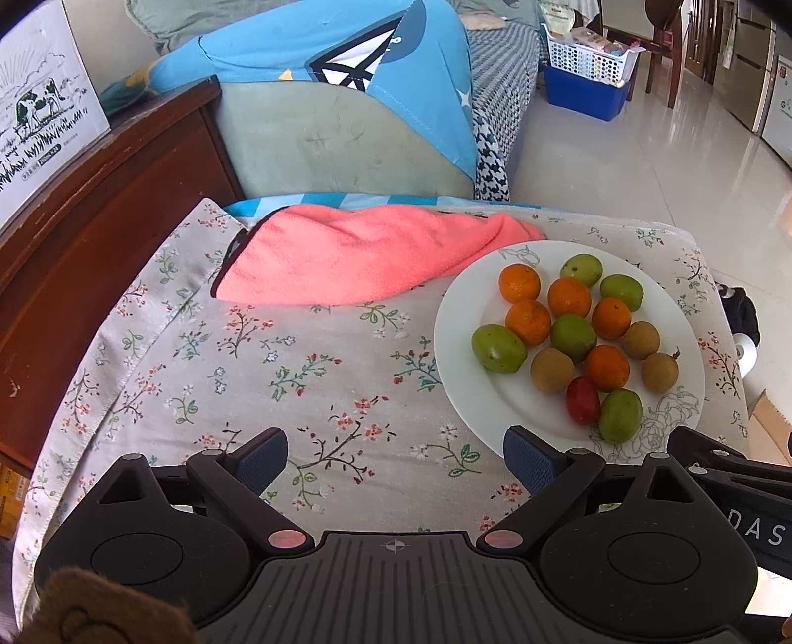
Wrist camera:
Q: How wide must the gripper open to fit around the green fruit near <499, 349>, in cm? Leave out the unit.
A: 3.6
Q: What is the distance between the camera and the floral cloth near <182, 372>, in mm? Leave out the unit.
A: 274
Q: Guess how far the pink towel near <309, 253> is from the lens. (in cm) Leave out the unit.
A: 30.3
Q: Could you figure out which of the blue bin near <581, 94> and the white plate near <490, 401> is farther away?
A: blue bin
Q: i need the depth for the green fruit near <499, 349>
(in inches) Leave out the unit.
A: 8.7
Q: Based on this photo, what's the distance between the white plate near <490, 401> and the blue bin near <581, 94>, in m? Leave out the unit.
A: 1.661
